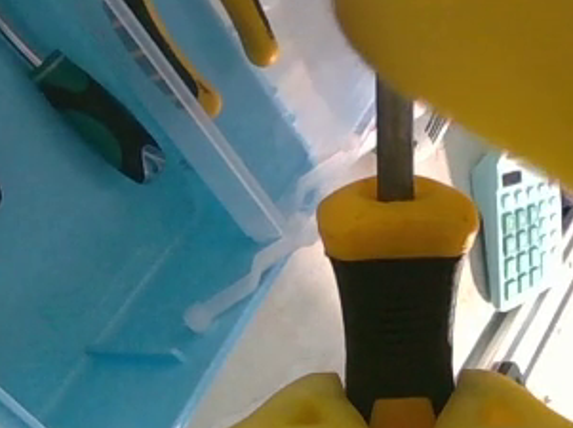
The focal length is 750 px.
1. How far is the point at <197, 147> to the point at <492, 160> (m)? Roughly is fine. Number only.
0.34
2. Depth estimate for the point at <197, 147>, please. Use m. Roughly is fine. Number only.
0.26
3. Which has the lower depth value, the point at <492, 160> or the point at <80, 233>?
point at <80, 233>
4. In this picture, how far from the camera is the point at <332, 350> (m)? Roughly is fine. Number only.
0.43
5. Depth estimate for the point at <372, 231>, please. Use m. Roughly is fine. Number only.
0.08
6. Measure the straight-line distance from the point at <415, 290> to the point at <80, 233>. Use m. Roughly is fine. Number only.
0.25
7. Is the point at <415, 290> set back farther from the camera than the point at <514, 375>? Return a boolean.
False
